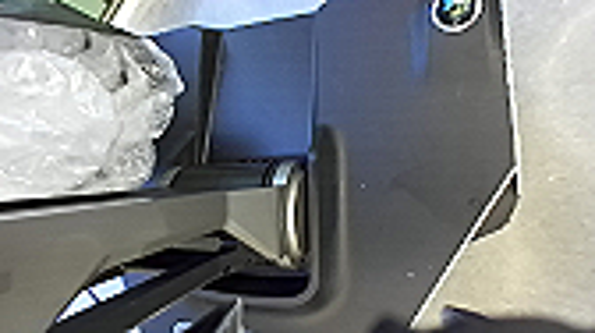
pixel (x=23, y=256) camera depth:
13.9 cm
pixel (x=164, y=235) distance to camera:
19.9 cm
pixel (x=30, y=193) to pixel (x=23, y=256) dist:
19.0 cm
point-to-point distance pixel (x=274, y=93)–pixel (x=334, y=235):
23.6 cm
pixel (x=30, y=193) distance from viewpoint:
28.5 cm
